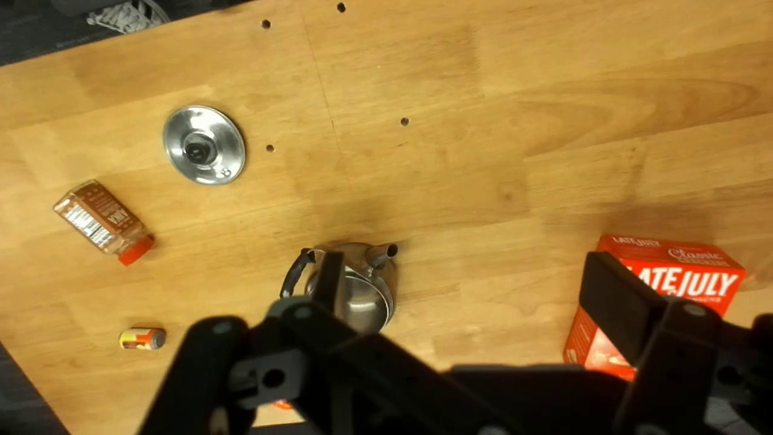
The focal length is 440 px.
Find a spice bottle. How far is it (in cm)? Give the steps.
Location: (103, 218)
Edges: (89, 240), (122, 204)
Apparent span = √((122 - 89)² + (240 - 204)²) = 49 px
Actual span ≈ 5.6 cm
Depth = focal length × actual span / apparent span = 440 × 5.6 / 49 = 50.3 cm
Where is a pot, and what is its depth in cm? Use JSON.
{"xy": [365, 302], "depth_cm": 51.4}
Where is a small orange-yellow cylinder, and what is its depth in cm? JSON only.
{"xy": [142, 338], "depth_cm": 62.8}
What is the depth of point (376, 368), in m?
0.086
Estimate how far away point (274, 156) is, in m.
0.519
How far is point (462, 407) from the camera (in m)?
0.073
